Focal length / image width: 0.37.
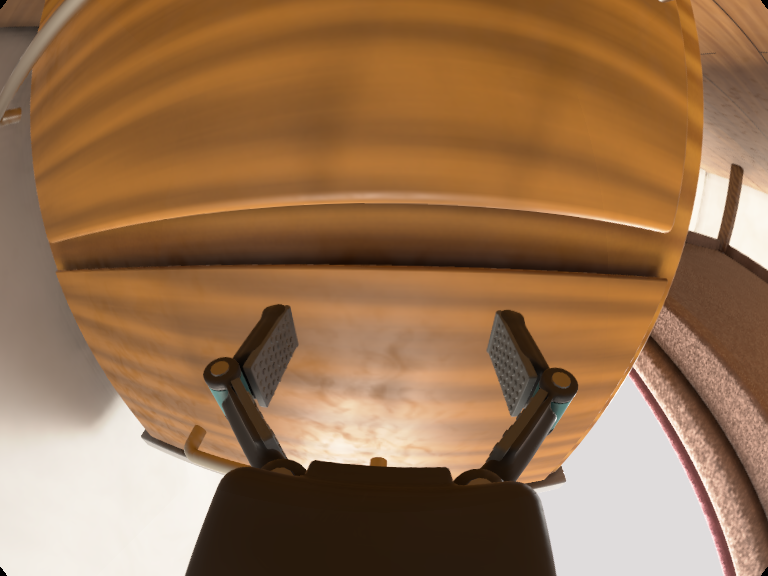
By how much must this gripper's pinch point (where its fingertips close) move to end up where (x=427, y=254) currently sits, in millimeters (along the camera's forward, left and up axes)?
(56, -26, 42)

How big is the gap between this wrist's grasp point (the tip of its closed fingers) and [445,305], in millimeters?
67

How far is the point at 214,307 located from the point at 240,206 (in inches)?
3.64

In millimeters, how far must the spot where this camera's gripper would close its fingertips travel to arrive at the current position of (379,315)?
62

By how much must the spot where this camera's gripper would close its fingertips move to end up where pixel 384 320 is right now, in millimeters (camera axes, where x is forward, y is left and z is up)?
(63, 4, -3)

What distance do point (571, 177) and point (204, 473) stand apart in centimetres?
116.4

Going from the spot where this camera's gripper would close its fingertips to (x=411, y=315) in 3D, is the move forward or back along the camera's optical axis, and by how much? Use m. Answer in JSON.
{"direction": "forward", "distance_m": 0.060}

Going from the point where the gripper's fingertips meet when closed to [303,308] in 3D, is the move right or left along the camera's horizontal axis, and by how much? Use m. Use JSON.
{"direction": "left", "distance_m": 0.061}

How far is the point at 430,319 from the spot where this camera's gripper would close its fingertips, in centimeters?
6.7

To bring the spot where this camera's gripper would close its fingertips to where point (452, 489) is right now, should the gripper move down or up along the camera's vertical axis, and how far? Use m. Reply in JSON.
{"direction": "down", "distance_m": 0.021}

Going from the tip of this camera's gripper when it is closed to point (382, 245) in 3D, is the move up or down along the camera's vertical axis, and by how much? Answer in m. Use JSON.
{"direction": "up", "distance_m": 0.048}

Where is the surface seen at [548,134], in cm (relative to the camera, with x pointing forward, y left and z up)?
(12.7, -9.3, 8.7)

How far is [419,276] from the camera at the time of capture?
18.1 centimetres

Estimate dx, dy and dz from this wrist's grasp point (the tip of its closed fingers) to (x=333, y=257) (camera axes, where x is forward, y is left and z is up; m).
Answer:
(0.061, 0.039, 0.041)

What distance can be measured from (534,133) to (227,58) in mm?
185

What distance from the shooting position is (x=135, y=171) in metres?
0.146

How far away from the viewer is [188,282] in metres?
0.195

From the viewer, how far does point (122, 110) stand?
12.1 cm

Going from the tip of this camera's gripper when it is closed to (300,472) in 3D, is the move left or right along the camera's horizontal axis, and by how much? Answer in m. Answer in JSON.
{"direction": "left", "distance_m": 0.025}

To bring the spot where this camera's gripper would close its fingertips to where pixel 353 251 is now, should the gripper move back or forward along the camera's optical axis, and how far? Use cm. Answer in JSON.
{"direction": "forward", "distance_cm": 5.9}
